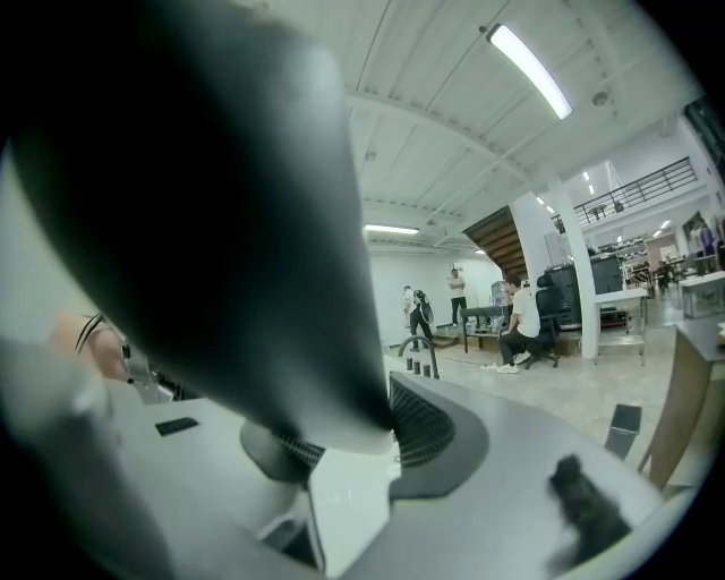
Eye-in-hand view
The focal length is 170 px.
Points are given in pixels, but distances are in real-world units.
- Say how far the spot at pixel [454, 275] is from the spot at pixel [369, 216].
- Approximately 3.0 m.
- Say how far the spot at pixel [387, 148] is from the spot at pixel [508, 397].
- Approximately 3.1 m.
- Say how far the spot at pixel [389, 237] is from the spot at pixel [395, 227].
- Approximately 1.2 m.
